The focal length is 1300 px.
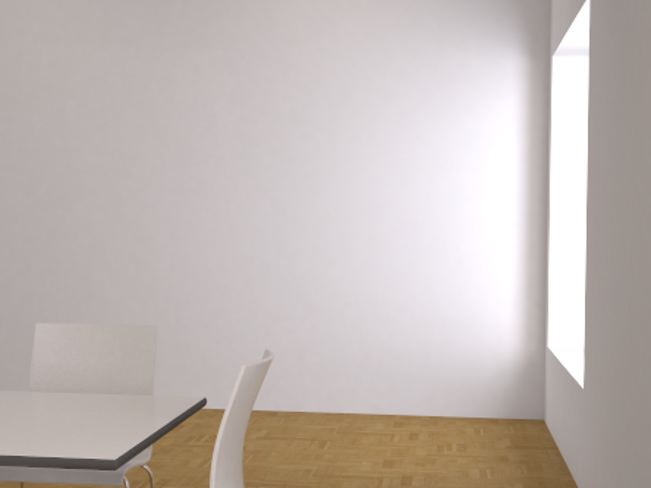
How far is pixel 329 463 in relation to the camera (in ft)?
23.5

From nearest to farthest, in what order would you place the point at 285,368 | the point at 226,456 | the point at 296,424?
the point at 226,456, the point at 296,424, the point at 285,368

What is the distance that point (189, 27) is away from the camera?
9.21 meters

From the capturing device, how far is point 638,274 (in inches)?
184

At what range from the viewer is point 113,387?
15.6 feet

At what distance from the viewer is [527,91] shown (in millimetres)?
9001

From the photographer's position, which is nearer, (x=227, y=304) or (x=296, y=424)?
(x=296, y=424)

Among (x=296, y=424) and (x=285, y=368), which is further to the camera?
(x=285, y=368)

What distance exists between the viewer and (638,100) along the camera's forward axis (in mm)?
4741

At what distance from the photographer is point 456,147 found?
29.7ft

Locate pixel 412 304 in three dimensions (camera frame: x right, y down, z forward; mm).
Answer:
(601, 418, 9088)

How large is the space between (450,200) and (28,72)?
317 centimetres

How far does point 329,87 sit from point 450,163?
39.4 inches

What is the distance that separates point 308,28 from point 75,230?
221 cm

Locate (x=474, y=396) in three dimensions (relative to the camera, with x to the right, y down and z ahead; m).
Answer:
(1.02, 1.05, 9.05)

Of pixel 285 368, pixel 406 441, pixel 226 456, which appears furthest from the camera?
pixel 285 368

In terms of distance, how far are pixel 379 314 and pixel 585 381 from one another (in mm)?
2886

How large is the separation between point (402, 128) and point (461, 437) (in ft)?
7.31

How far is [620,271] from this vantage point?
515 centimetres

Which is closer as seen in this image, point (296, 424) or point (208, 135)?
point (296, 424)

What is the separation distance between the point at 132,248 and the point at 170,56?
140cm

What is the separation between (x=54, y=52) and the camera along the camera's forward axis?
9.30 m

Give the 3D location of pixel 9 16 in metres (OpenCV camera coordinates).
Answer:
(-2.30, -1.65, 9.34)
